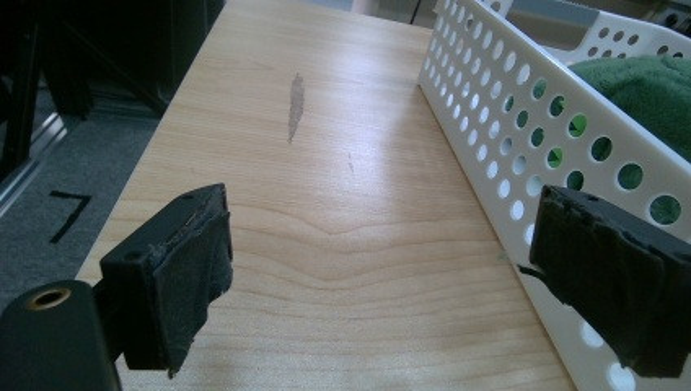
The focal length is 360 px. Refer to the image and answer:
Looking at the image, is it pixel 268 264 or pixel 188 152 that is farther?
pixel 188 152

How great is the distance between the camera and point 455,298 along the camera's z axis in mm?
153

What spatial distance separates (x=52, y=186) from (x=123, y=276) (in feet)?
4.099

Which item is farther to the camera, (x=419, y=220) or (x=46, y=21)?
(x=46, y=21)

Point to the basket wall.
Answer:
(506,114)

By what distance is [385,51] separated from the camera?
35.2cm

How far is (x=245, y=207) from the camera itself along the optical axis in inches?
6.39

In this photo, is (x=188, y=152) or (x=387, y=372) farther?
(x=188, y=152)

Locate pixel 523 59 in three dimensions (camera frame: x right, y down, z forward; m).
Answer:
(0.087, -0.066, 0.171)

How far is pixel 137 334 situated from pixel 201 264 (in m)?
0.018

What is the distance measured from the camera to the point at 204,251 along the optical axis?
78mm

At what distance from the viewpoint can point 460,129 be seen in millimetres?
231

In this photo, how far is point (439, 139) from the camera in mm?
249

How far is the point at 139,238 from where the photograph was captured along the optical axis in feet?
0.219

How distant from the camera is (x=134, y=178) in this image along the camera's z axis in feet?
0.528

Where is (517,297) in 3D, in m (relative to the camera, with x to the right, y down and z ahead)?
(0.079, 0.047, 0.161)

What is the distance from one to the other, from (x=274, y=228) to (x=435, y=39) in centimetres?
20.4

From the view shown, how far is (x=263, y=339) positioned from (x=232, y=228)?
0.051 m
